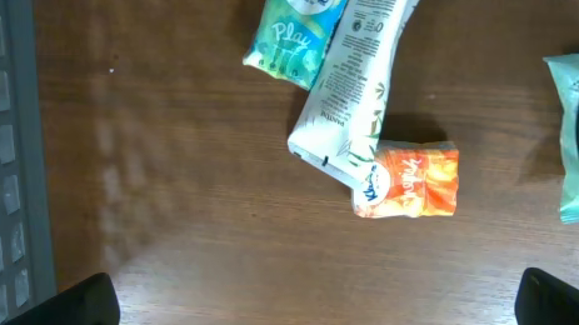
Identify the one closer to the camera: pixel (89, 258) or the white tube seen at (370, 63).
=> the white tube seen at (370, 63)
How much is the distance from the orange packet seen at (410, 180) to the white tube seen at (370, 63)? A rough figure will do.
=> about 4 inches
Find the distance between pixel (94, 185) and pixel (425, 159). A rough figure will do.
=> about 11 inches
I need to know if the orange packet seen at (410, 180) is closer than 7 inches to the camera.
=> no
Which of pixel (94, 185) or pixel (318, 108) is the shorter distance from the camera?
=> pixel (318, 108)
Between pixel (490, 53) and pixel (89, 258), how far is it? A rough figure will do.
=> about 14 inches
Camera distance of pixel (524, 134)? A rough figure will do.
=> about 11 inches
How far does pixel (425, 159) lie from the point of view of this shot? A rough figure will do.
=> about 11 inches
